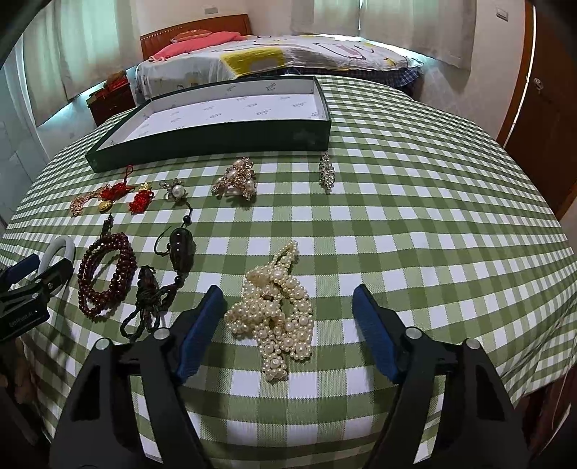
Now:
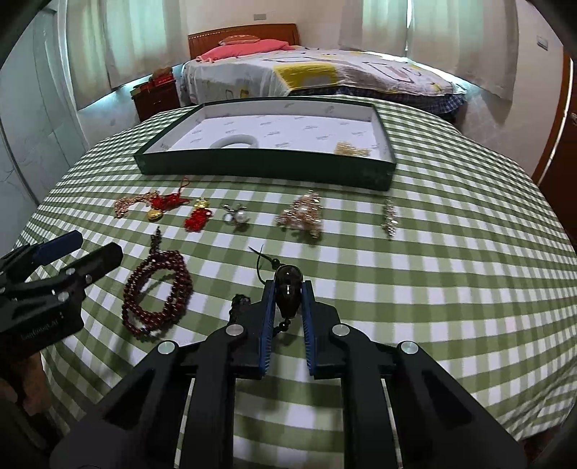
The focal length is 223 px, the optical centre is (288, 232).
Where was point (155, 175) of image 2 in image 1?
[106, 172]
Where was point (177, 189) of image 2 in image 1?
[124, 179]
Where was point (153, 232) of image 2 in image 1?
[103, 221]
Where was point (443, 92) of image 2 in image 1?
[397, 66]
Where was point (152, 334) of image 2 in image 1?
[102, 313]
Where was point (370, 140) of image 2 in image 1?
[311, 109]
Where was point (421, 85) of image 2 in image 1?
[374, 60]
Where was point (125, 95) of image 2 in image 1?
[82, 105]
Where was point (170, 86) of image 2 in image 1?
[124, 90]
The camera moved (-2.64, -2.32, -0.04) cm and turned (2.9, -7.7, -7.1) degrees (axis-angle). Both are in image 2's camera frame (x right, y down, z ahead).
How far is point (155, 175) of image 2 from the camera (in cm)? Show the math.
Same point in image 1: (106, 172)
Lens distortion: too large to triangulate
Depth ≈ 26.4 cm
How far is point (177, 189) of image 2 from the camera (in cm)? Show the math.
Same point in image 1: (124, 179)
Lens distortion: too large to triangulate
Depth ≈ 23.6 cm
